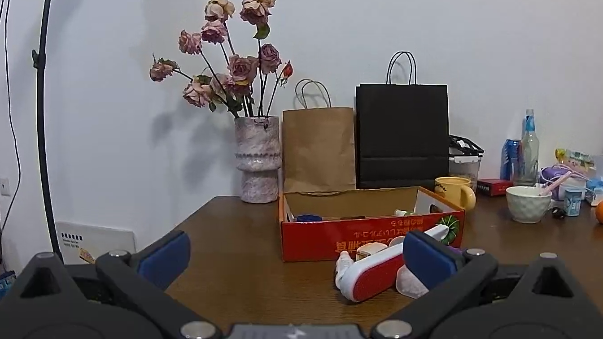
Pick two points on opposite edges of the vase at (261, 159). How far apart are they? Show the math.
Physical span ≈ 12.2 cm
Edge pixels: (236, 160), (280, 159)
Apparent span = √((280 − 236)² + (160 − 159)²) = 44 px
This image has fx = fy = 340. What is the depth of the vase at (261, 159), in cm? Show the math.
Distance from the camera = focal length × physical span / apparent span = 340 × 12.2 / 44 = 94.3 cm
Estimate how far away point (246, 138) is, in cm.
90.2
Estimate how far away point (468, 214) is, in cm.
74.1
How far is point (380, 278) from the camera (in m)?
0.405
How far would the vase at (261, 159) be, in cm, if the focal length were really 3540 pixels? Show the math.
Distance from the camera = focal length × physical span / apparent span = 3540 × 12.2 / 44 = 981.5 cm
